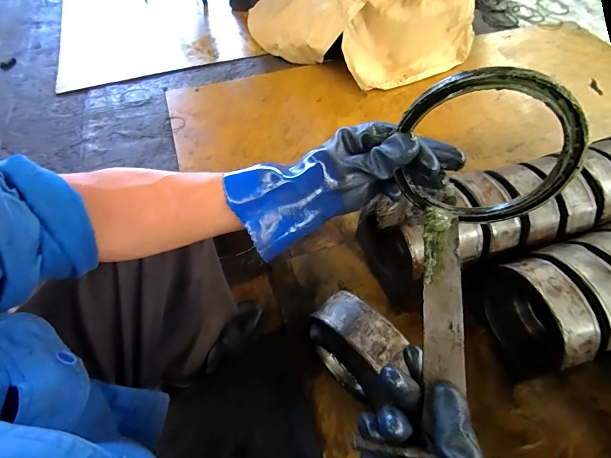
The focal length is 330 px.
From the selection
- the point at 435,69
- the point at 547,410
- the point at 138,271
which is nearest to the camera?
the point at 138,271

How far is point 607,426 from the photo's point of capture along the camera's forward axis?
0.74 m

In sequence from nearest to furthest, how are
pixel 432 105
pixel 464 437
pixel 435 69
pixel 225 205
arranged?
pixel 464 437 → pixel 432 105 → pixel 225 205 → pixel 435 69

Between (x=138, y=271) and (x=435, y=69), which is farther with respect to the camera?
(x=435, y=69)

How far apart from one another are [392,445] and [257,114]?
1258 millimetres

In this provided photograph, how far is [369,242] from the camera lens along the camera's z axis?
965 mm

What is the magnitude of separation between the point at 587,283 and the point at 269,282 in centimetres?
69.5

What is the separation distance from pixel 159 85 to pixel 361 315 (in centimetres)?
133.2

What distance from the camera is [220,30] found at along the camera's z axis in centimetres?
175.2

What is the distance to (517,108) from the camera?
4.484 feet

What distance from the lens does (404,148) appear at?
0.31 m

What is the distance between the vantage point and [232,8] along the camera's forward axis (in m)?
1.83

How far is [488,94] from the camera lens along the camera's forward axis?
55.67 inches

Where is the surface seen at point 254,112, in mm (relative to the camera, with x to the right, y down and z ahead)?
(-204, -464, 1329)

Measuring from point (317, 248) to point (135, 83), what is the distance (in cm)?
112.8

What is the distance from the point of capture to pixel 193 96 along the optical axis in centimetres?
135.5

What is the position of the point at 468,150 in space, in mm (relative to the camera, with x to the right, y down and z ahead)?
(582, -281, 1195)

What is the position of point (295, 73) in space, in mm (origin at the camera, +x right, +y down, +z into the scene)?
(-44, -685, 1469)

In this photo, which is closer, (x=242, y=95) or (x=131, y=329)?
(x=131, y=329)

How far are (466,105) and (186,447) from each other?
1.51m

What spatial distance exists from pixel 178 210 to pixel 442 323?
0.28 meters

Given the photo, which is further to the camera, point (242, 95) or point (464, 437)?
point (242, 95)

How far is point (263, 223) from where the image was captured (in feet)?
1.12
